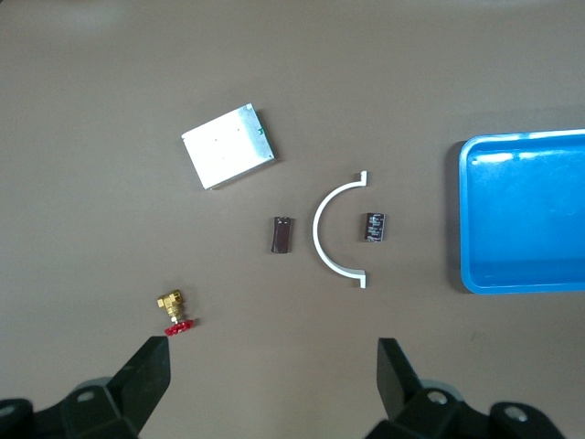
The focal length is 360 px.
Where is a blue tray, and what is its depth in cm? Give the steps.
Pixel: (521, 180)
Opposite edges: (521, 134), (524, 292)
Span in the image = √((524 − 521)² + (292 − 134)²) = 158 px
Physical span ≈ 25.9 cm
Depth = focal length × physical span / span in the image = 360 × 25.9 / 158 = 59.0 cm
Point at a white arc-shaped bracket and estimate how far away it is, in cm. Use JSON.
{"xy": [352, 273], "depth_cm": 60.7}
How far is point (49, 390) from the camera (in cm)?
68.8
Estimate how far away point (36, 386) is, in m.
0.689
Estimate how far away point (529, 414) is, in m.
0.093
